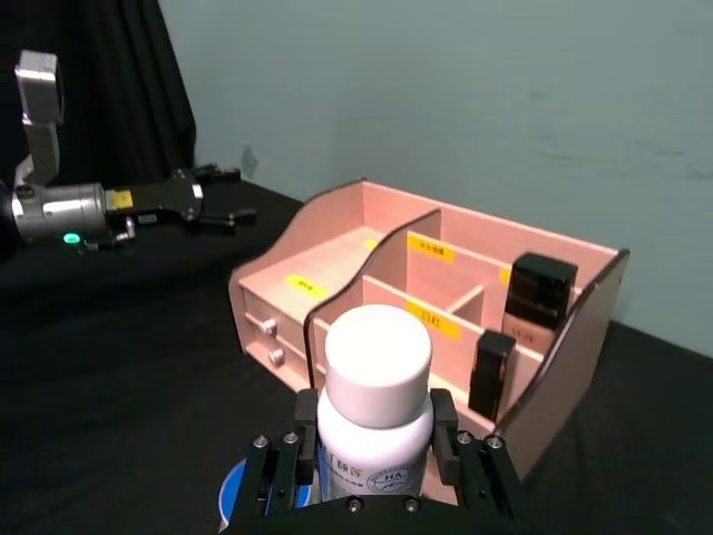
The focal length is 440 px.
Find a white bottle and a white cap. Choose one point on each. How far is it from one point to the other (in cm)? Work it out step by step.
White bottle: at (374, 409), depth ≈ 12.9 cm
White cap: at (377, 346), depth ≈ 13.5 cm
Offset in the image plane ≈ 1.8 cm
Depth offset = 13.5 − 12.9 = 0.6 cm
Distance = √(offset in the image plane² + depth offset²) = √(1.8² + 0.6²) = 1.9 cm
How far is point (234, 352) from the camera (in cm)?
45.5
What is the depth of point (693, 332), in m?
0.431
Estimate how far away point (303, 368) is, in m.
0.391
